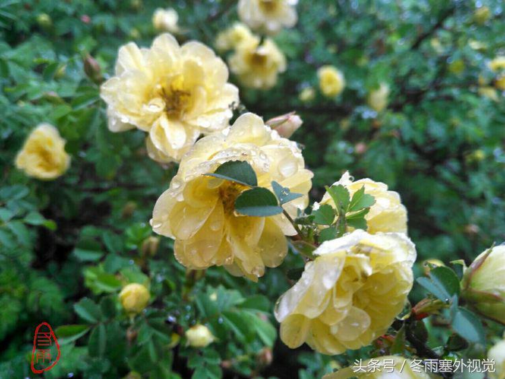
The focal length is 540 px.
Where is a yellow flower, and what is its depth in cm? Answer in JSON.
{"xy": [217, 198], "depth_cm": 15.7}
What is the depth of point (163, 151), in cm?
18.2
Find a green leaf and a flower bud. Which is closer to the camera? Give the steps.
Green leaf: pixel (236, 173), depth ~ 14.5 cm
Flower bud: pixel (285, 124), depth ~ 18.3 cm
Comparison: 14.5 < 18.3
Answer: green leaf
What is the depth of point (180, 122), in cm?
19.5
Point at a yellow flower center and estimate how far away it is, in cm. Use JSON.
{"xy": [175, 97], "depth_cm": 20.0}
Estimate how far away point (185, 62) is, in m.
0.198
